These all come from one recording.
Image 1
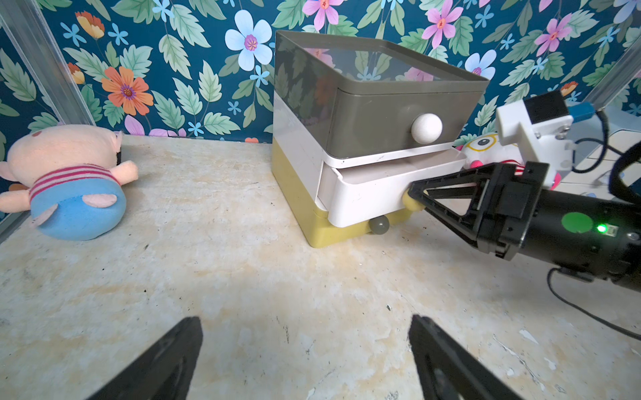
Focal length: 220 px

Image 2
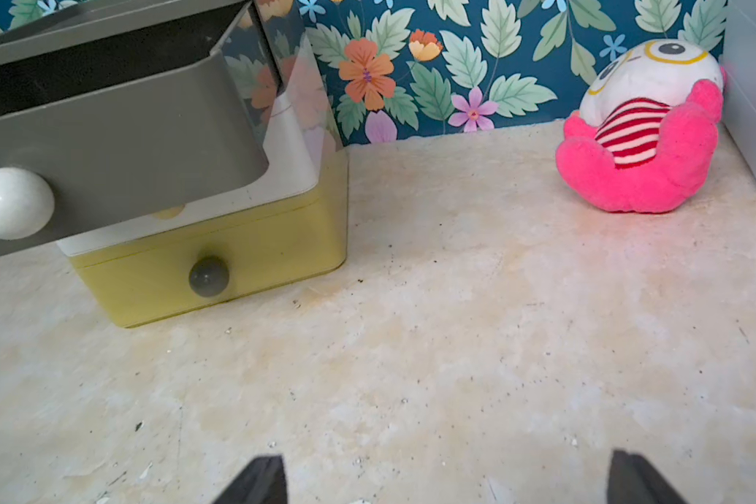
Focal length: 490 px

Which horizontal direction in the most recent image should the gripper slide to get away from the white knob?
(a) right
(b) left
a
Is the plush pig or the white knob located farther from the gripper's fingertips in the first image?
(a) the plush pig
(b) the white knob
a
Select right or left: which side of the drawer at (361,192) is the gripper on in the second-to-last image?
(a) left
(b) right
a
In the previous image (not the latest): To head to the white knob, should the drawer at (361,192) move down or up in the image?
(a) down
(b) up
b
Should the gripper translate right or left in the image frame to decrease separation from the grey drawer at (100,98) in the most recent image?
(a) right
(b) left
b
